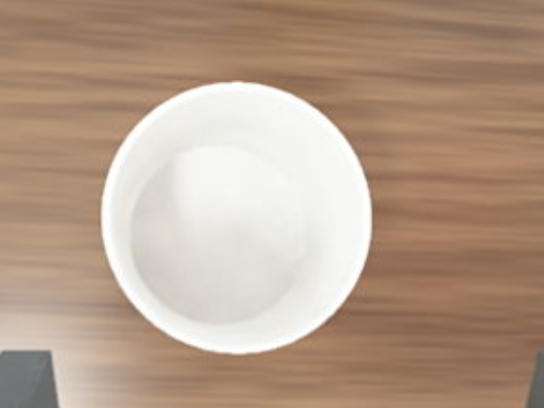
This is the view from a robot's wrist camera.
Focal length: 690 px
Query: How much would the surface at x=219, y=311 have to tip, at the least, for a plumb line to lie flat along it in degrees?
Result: 90
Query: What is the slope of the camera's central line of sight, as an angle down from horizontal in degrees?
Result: 78
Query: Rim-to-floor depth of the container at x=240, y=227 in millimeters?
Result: 62
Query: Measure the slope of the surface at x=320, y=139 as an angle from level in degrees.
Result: 89
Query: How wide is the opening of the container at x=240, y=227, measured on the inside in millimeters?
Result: 68
